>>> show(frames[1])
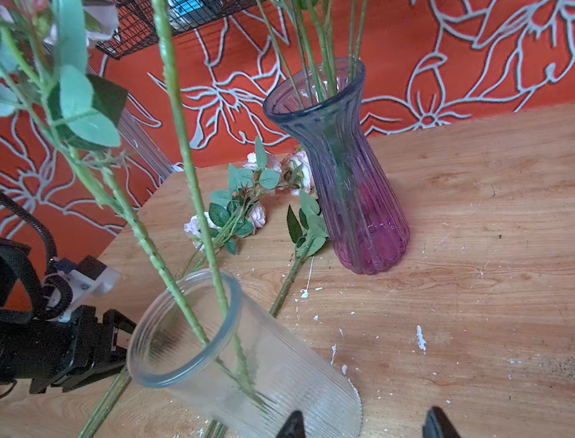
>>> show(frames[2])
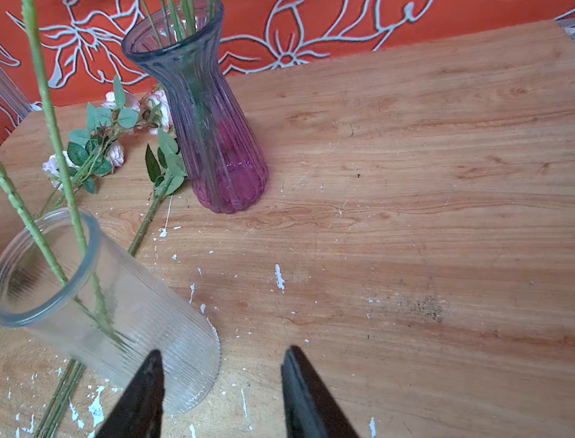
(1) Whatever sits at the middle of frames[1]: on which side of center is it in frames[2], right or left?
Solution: left
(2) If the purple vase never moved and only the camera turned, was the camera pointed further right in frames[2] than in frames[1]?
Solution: yes
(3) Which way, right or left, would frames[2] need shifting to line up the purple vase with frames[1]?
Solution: right
